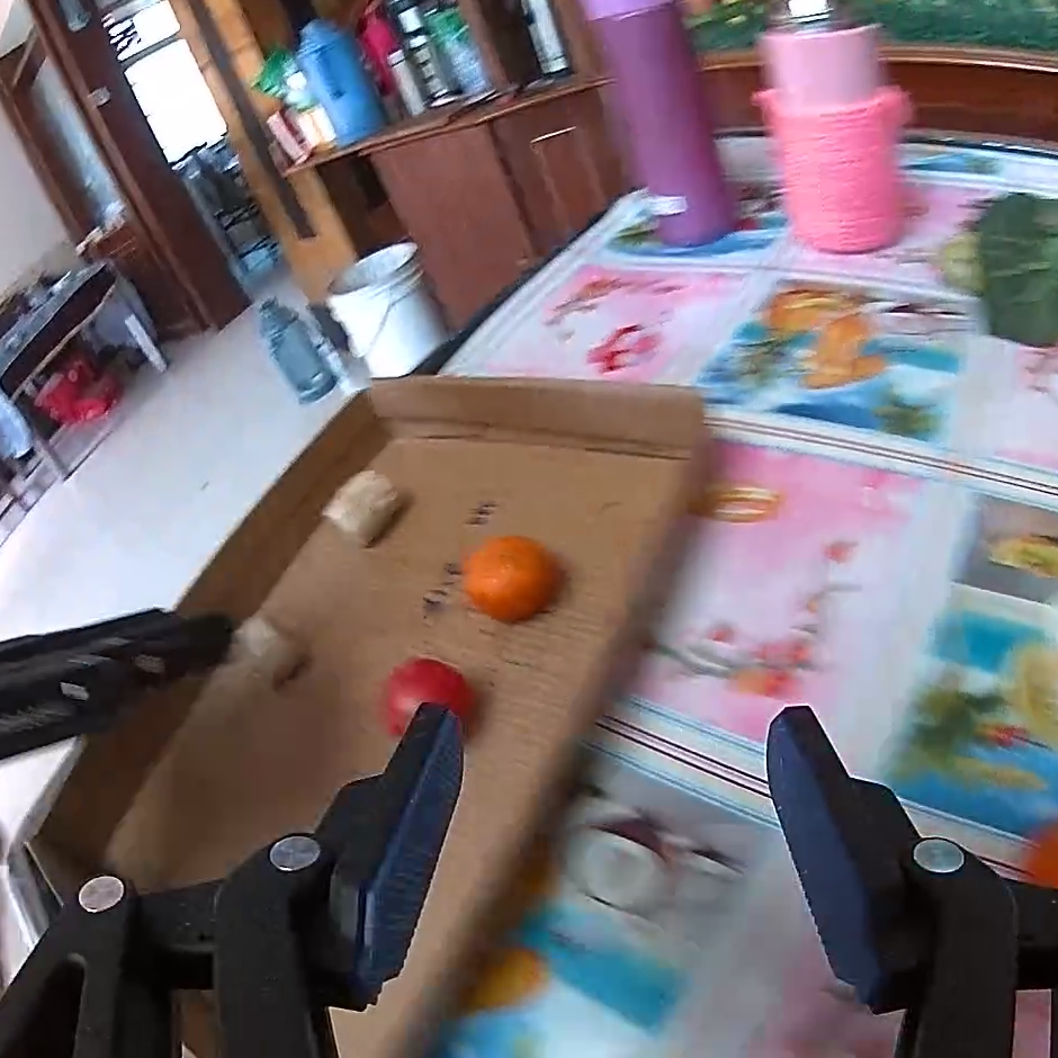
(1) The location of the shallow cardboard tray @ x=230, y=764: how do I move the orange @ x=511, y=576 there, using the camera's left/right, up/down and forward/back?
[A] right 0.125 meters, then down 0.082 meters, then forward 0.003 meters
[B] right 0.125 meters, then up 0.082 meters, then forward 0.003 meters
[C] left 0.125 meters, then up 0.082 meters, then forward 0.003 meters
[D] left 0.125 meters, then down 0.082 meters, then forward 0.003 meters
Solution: [D] left 0.125 meters, then down 0.082 meters, then forward 0.003 meters
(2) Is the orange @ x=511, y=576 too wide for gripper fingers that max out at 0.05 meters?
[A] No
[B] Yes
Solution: [A] No
